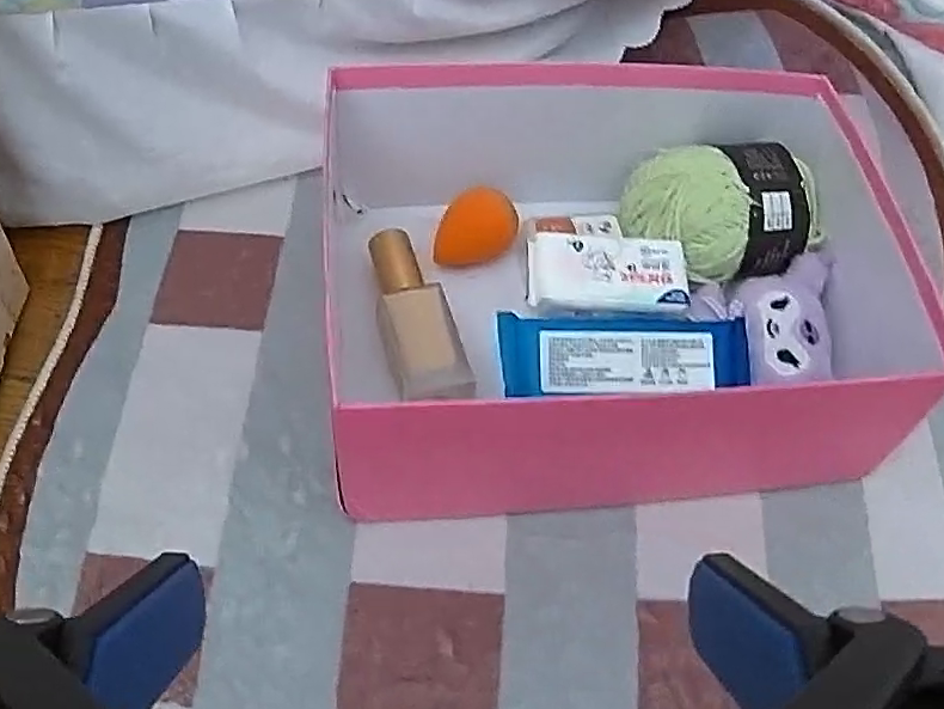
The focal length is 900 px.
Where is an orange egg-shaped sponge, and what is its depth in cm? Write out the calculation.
Position in the image: (478, 227)
Edges: (437, 227), (519, 227)
Span in pixels = 519 - 437 = 82 px
Actual span ≈ 4.5 cm
Depth = focal length · actual span / span in pixels = 900 · 4.5 / 82 = 49.4 cm
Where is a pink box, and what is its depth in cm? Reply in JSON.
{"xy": [551, 136], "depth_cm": 48.3}
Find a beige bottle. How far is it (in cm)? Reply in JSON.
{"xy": [412, 315], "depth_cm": 44.3}
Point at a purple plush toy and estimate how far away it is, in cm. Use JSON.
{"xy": [784, 315], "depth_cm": 44.6}
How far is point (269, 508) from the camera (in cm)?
41.7
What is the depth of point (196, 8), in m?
0.448
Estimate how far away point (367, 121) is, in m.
0.463
